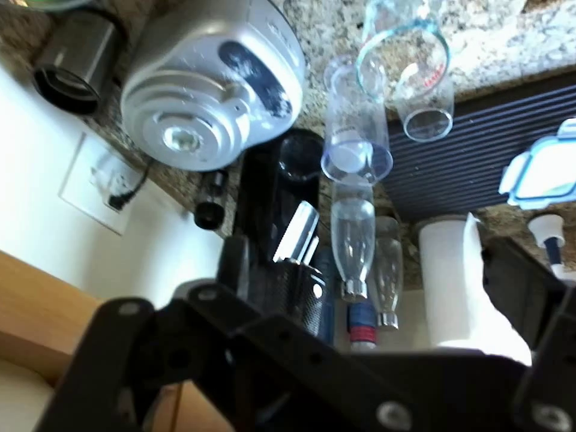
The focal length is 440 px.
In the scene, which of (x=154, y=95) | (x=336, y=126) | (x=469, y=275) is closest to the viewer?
(x=154, y=95)

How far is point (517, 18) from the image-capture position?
0.62 metres

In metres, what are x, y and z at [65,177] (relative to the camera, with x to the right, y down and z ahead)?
(-0.336, -0.057, 0.663)

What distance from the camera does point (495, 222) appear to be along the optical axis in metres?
1.05

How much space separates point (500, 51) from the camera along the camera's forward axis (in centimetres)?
66.7

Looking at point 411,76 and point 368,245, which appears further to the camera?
point 368,245

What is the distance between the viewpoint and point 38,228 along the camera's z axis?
1.998 ft

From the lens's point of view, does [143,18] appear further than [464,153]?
No

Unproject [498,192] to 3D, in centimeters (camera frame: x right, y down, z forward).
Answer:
(43.1, -4.9, 90.6)

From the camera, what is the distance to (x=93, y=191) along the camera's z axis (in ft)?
2.30

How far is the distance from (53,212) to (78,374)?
24.64 inches

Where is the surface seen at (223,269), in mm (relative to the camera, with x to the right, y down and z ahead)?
(-19, 16, 131)

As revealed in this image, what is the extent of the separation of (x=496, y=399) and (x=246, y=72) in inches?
21.31

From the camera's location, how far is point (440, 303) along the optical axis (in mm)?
946

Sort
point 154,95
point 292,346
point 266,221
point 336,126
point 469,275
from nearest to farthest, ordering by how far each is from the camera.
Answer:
point 292,346 → point 154,95 → point 336,126 → point 266,221 → point 469,275

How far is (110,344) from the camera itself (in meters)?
0.09

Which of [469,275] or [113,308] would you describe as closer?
[113,308]

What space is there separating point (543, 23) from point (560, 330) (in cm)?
68.0

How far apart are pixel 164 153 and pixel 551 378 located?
63.3cm

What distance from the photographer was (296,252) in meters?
0.73

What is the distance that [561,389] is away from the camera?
2.94 inches

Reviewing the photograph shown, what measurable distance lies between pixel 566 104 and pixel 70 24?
77.2 centimetres
